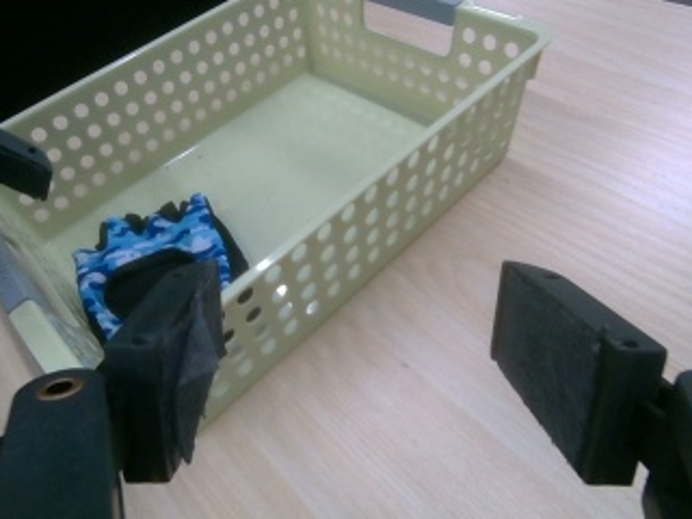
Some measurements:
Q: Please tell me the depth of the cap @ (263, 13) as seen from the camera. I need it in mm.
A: cap not visible
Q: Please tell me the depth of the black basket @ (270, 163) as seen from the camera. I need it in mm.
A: no black basket in this image
